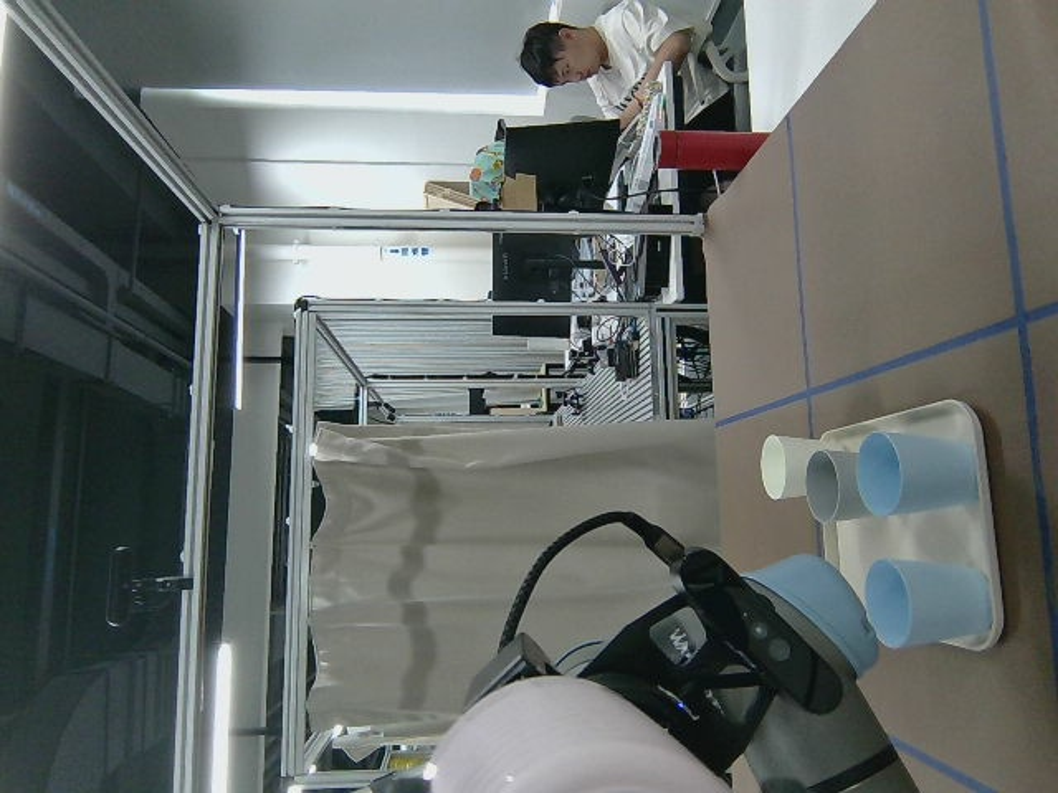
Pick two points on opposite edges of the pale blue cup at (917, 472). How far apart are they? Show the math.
Actual size ≈ 6.5 cm
Opposite edges: (917, 435), (917, 511)
Size in the image = 511 - 435 = 76 px
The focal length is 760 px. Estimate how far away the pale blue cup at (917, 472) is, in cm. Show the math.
Distance from the camera = focal length × actual size / size in the image = 760 × 6.5 / 76 = 65.0 cm
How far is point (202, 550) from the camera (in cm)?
130.8
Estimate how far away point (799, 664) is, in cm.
39.8
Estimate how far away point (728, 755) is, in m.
0.40
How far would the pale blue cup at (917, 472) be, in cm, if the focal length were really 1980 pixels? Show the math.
Distance from the camera = focal length × actual size / size in the image = 1980 × 6.5 / 76 = 169.3 cm
